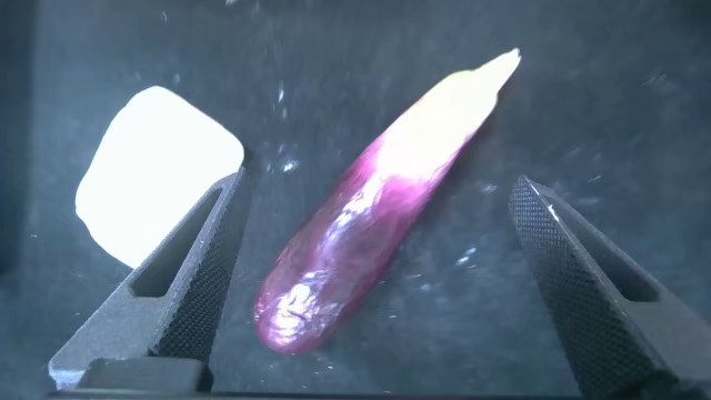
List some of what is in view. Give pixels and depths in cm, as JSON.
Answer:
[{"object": "soap", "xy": [156, 172], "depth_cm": 17.4}, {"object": "eggplant", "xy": [378, 217], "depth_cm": 15.0}]

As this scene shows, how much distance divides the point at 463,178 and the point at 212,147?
0.399 ft

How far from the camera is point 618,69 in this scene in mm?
162

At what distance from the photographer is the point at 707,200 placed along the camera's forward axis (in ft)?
0.536

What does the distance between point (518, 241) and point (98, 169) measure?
210mm

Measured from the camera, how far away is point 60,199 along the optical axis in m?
0.207

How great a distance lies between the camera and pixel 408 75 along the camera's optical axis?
175mm

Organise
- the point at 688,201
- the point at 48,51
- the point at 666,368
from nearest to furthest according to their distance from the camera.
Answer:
the point at 666,368, the point at 688,201, the point at 48,51

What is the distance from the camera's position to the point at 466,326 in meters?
0.184

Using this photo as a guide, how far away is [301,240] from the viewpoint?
16.0cm

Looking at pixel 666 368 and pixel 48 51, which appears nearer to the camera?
pixel 666 368

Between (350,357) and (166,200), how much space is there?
125 millimetres

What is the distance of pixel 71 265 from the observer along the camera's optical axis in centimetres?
21.0

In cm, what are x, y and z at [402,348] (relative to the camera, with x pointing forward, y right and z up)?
(19.0, 2.6, -7.6)

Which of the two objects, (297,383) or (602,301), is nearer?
(602,301)

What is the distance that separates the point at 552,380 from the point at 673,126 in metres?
0.134

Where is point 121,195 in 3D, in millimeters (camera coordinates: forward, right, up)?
(177, -115, 4)

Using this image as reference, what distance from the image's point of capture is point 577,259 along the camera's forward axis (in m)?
0.090
